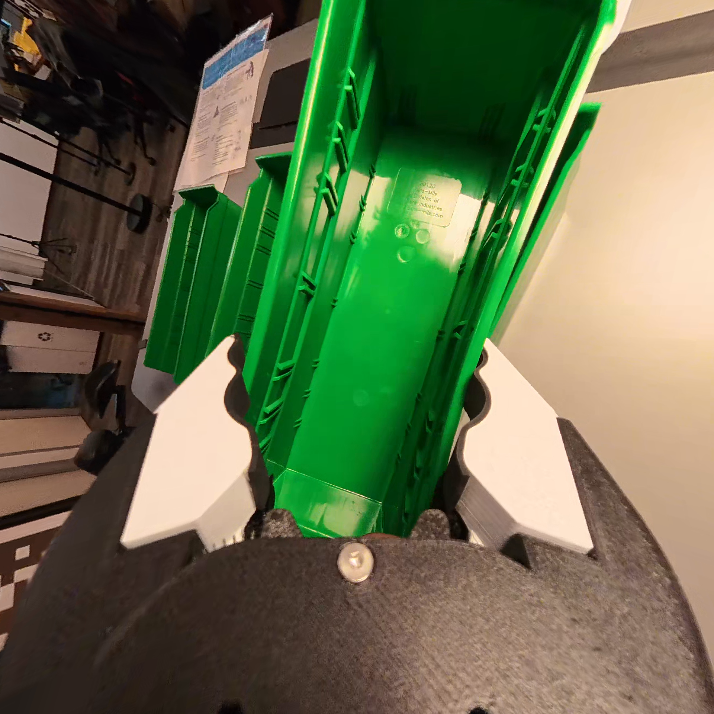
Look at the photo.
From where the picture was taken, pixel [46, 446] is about 2.81 m away.
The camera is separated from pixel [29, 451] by 2.54 m.
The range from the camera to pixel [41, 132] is 4.10 m.
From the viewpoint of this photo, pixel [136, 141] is 3.03 m away.
